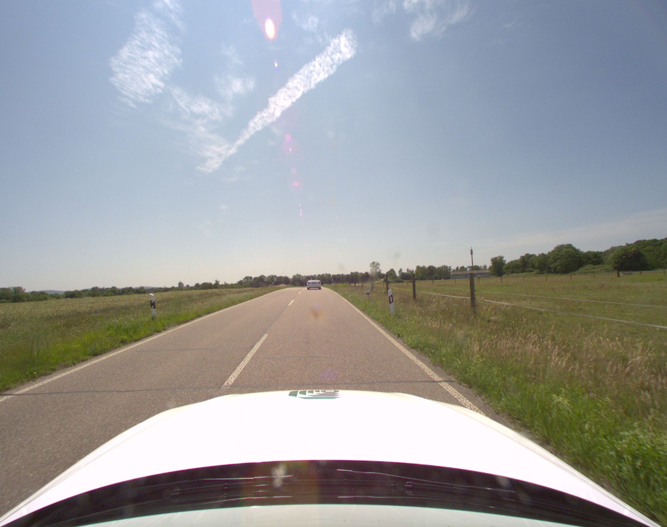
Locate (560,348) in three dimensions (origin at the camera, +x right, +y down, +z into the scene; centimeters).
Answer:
(373, 140, 538)

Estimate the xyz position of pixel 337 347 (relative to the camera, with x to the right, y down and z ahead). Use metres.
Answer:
(0.04, 1.73, 6.35)

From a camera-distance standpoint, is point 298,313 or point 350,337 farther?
point 298,313

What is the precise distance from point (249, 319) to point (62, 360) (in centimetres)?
565

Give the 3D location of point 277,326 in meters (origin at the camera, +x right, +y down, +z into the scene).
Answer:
(-1.71, 1.84, 9.01)

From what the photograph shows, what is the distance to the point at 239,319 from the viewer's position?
34.7 feet

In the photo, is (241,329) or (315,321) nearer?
(241,329)

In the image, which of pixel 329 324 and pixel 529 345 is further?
pixel 329 324

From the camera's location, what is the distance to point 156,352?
598 cm

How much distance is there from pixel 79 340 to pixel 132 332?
4.29 feet

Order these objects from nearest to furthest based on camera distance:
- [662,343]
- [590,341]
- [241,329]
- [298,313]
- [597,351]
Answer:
[597,351] → [590,341] → [662,343] → [241,329] → [298,313]

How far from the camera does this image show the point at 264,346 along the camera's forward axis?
648cm

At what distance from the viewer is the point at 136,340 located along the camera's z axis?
24.1 ft

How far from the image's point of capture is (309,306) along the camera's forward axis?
47.7 feet

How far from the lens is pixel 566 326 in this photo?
23.0ft

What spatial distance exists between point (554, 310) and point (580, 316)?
1.20 meters

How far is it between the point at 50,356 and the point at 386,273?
1643 centimetres

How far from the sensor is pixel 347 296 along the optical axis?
66.1 ft

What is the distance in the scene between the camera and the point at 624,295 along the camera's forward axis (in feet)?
40.6

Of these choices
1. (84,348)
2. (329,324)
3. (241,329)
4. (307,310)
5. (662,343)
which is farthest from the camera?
(307,310)

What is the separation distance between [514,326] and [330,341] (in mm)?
3996

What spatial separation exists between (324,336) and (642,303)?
9970mm

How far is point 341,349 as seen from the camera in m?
6.09
